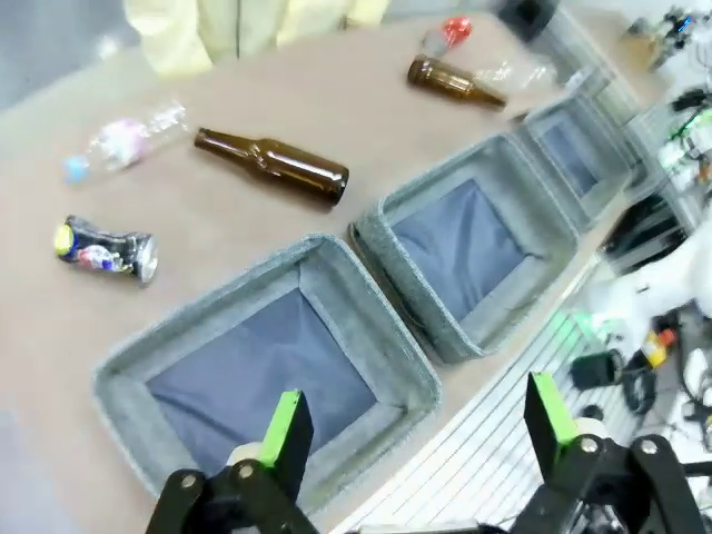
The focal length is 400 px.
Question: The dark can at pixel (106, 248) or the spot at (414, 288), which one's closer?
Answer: dark can at pixel (106, 248)

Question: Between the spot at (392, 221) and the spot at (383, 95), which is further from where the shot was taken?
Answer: spot at (383, 95)

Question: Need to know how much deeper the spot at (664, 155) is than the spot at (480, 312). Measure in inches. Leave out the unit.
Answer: 31.8

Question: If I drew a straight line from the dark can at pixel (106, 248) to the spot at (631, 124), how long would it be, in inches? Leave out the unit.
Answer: 69.0

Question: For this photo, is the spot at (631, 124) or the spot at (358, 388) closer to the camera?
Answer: spot at (358, 388)

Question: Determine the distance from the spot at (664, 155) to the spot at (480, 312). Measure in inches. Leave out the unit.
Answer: 60.9

